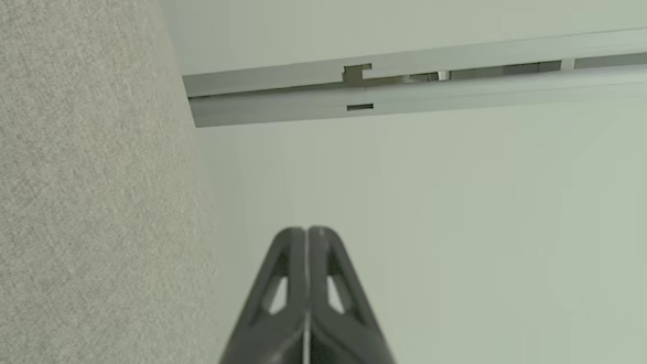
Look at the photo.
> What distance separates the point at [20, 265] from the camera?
7.5 inches
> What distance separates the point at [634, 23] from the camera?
25.7 inches
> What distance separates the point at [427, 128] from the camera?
28.6 inches
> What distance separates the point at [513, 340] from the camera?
35.7 inches
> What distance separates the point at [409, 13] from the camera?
25.5 inches
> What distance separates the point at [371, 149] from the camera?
29.2 inches
